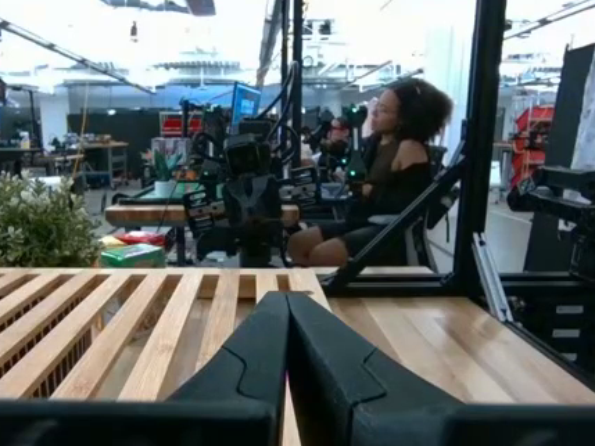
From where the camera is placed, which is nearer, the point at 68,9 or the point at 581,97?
the point at 581,97

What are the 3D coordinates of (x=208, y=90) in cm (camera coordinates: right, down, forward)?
(-108.4, -160.5, 540.2)

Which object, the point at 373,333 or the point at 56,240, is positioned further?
the point at 373,333

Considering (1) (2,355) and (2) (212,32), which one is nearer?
(1) (2,355)

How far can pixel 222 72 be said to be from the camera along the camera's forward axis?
536.0 centimetres

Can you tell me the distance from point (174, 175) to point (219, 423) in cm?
221.0

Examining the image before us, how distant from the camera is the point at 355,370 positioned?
0.07m

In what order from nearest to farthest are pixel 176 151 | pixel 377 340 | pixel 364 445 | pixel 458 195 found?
pixel 364 445 < pixel 377 340 < pixel 458 195 < pixel 176 151

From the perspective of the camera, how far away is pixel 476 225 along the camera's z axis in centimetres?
79.5

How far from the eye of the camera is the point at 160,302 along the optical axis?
0.958 feet

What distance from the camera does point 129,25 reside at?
501.8 centimetres

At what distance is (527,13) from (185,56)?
3.73 meters

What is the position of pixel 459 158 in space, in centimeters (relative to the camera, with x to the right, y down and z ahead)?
(26.6, -10.6, 77.9)

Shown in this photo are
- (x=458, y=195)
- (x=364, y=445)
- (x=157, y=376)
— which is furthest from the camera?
(x=458, y=195)

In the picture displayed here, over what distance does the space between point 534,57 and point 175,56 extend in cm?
394.9

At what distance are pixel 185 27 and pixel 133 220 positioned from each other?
13.391 feet

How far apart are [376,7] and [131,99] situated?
3057mm

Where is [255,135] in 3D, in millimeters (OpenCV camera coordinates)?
(-60, -124, 635)

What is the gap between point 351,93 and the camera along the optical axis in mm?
5529

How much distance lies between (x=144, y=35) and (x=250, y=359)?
5.75 metres

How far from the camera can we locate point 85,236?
1.501ft

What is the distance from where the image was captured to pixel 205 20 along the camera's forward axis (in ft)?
16.92

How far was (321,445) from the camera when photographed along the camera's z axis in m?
0.07
